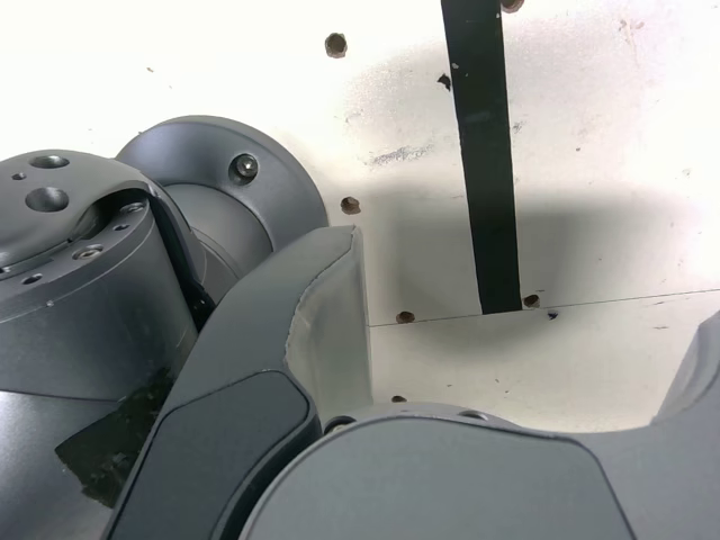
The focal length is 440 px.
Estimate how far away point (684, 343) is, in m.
0.23
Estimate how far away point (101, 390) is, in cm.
10.2
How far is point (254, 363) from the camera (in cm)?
7.8
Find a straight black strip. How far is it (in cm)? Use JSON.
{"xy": [474, 23], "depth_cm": 15.8}
